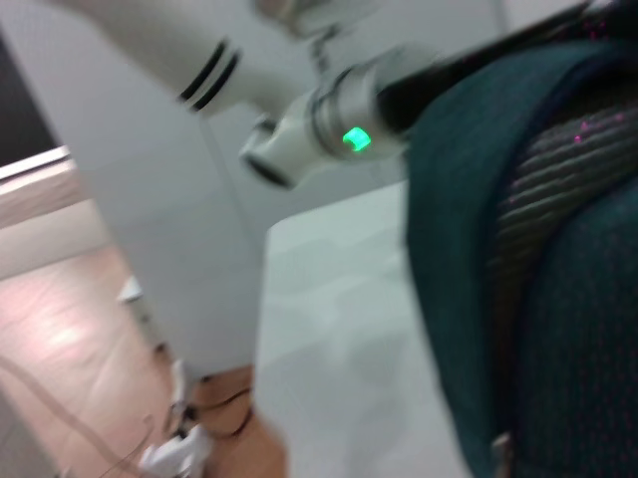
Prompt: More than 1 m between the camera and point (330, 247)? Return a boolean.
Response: false

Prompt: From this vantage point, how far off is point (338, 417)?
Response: Estimated at 0.35 m.

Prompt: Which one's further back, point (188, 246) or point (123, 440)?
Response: Farther: point (123, 440)

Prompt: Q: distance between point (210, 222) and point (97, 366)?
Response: Close to 1.21 m.

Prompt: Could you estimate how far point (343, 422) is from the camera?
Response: I'd say 0.35 m.

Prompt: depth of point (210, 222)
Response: Maybe 1.52 m.

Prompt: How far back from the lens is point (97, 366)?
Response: Maybe 2.41 m.

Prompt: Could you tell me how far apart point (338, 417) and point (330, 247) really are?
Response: Around 0.27 m, point to point.

